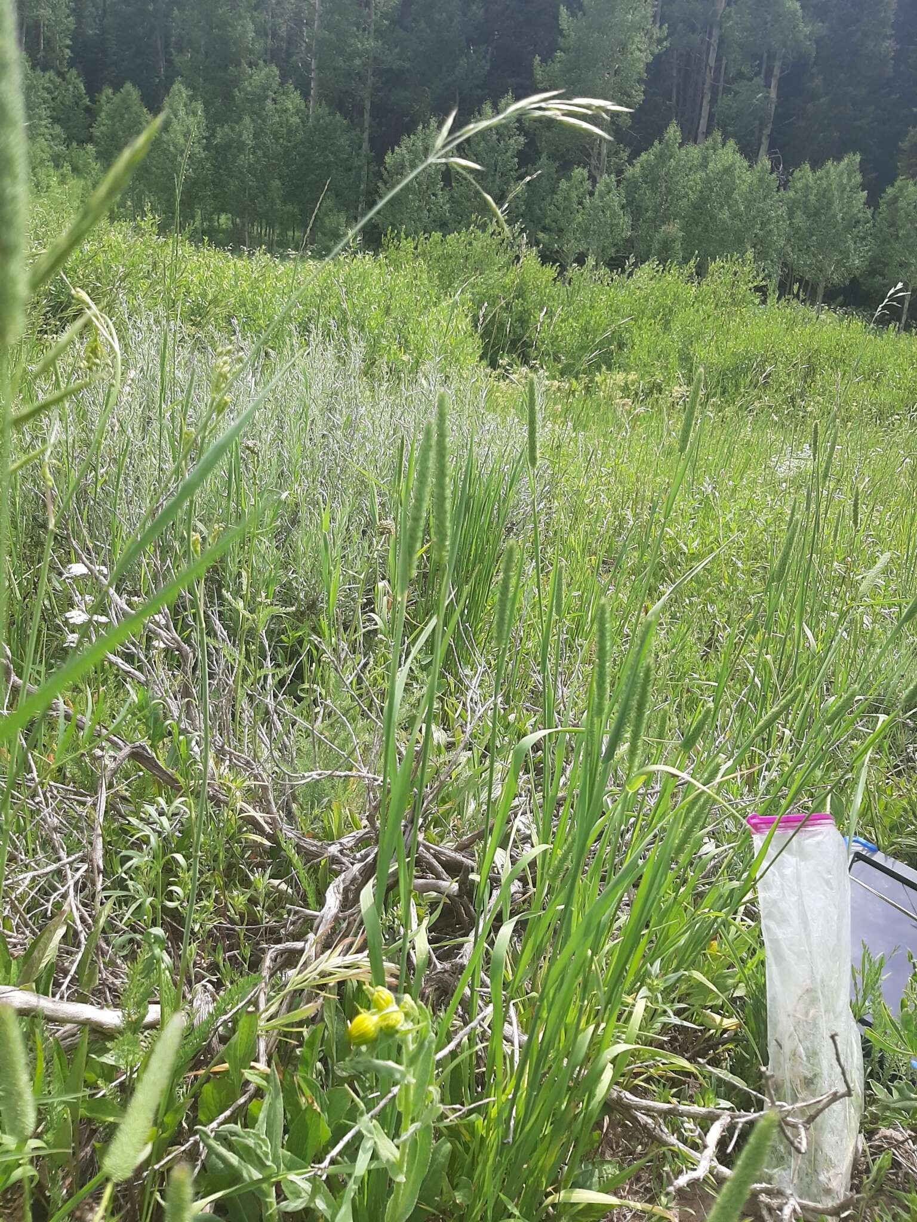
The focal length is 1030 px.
The plastic bag @ [811, 997] has a depth from the camera of 66.0 centimeters.
